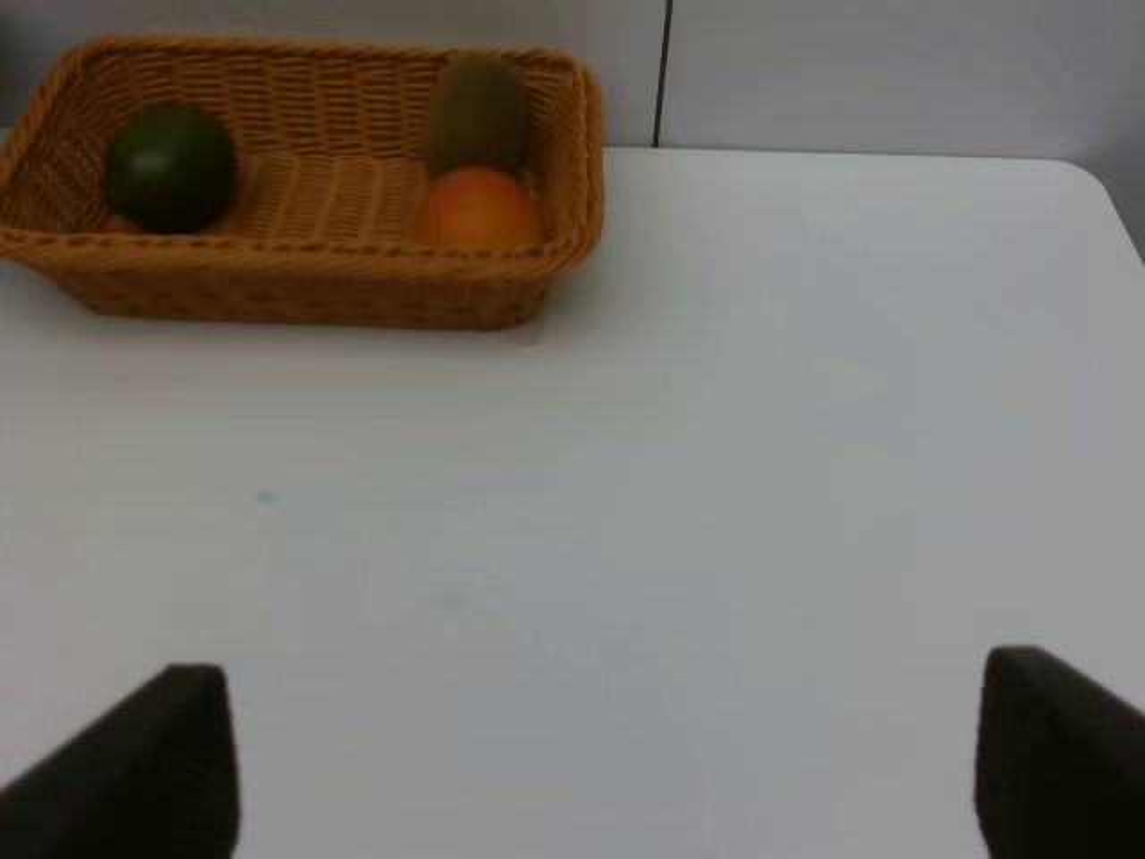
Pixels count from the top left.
Would you mind estimating how wide the kiwi located at 478,106 is (millimetres)?
55 mm

Depth estimate for the tan basket, please. (in millimetres)
517 mm

